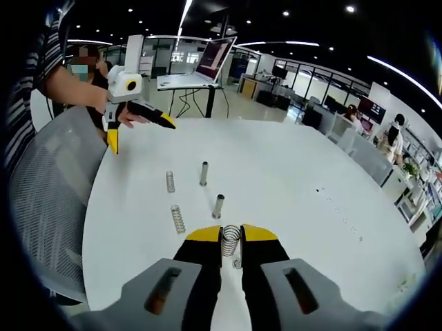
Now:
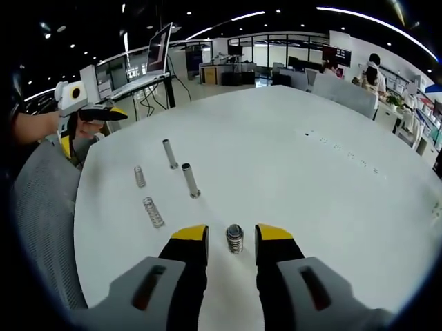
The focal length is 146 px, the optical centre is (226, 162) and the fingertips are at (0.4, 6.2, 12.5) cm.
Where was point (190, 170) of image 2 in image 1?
[222, 201]
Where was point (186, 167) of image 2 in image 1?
[220, 198]
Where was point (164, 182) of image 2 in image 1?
[191, 195]
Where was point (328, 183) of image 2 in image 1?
[317, 239]
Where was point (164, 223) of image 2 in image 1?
[184, 230]
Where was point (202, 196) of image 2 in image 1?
[221, 219]
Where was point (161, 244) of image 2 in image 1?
[177, 246]
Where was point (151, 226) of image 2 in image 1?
[174, 230]
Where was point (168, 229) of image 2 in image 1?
[186, 234]
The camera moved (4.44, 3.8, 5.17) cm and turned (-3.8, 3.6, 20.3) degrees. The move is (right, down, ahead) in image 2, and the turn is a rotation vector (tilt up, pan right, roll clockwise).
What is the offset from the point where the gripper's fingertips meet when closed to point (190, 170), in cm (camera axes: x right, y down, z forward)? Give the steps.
Same point in image 1: (222, 201)
Lens distortion: small
With the camera's turn undone = (222, 201) rotated by (3.8, -3.6, -20.3) degrees = (225, 192)
Parallax in x = 225 − 190 = 35 px
Pixels from centre = 225 − 226 = -1 px
Depth = (focal length × move right − pixels from centre × move ahead) ÷ parallax = (146 × 4.44 − (-1) × 5.17) ÷ 35 = (648.24 − (-5.17)) ÷ 35 = 653.41 ÷ 35 = 18.7 cm
Right of the camera = (x − centre x) × depth ÷ focal length = (190 − 226) × 18.7 ÷ 146 = -4.6 cm
Down from the camera = (y − centre y) × depth ÷ focal length = (170 − 162) × 18.7 ÷ 146 = 1.0 cm
From the fingertips = (right, down, depth) − fingertips = (-4.6, 1.0, 18.7) − (0.4, 6.2, 12.5) = (-5.0, -5.2, 6.2) cm
If I closed now, would that point be between the fingertips? no
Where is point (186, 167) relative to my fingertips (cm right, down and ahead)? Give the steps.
Same point in image 1: (220, 198)
Lens distortion: small
With the camera's turn undone = (220, 198) rotated by (3.8, -3.6, -20.3) degrees = (222, 190)
Parallax in x = 222 − 186 = 36 px
Pixels from centre = 222 − 226 = -4 px
Depth = (focal length × move right − pixels from centre × move ahead) ÷ parallax = (146 × 4.44 − (-4) × 5.17) ÷ 36 = (648.24 − (-20.68)) ÷ 36 = 668.92 ÷ 36 = 18.6 cm
Right of the camera ≈ -5.3 cm
Down from the camera ≈ 0.7 cm
From the fingertips = (right, down, depth) − fingertips = (-5.3, 0.7, 18.6) − (0.4, 6.2, 12.5) = (-5.7, -5.5, 6.1) cm
If I closed now, would that point be between the fingertips? no
